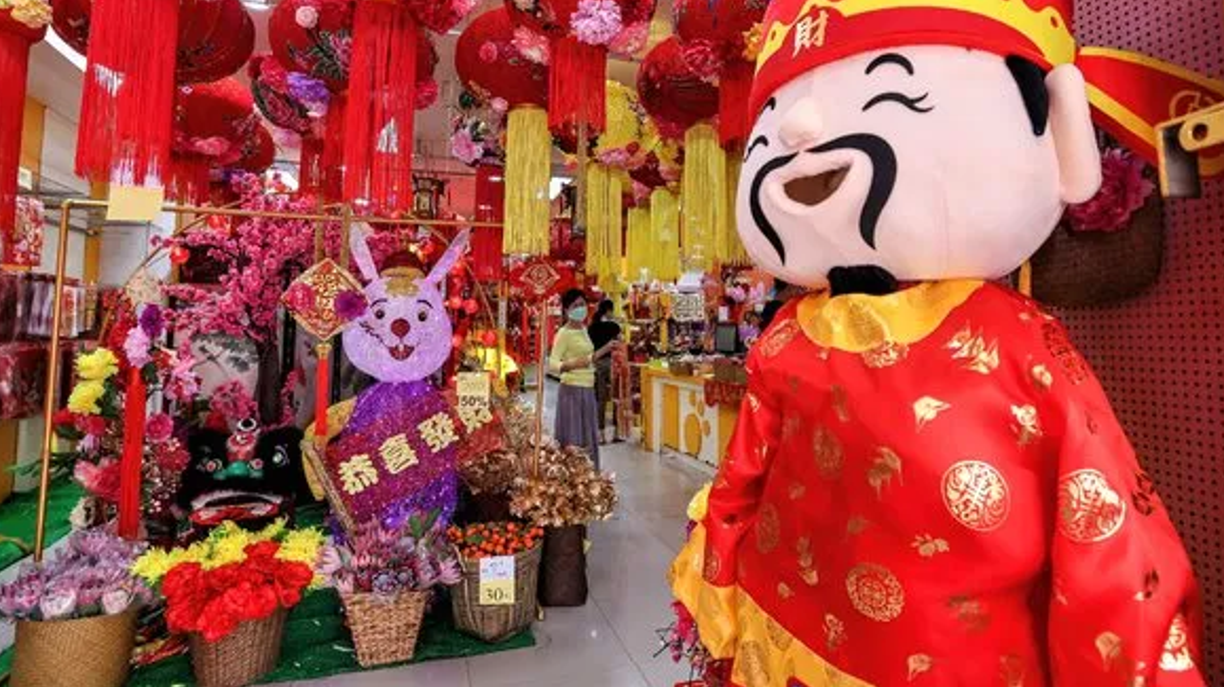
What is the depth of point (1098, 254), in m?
1.205
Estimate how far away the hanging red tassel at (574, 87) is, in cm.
261.7
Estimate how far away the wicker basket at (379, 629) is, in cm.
258.6
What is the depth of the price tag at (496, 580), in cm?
272.7
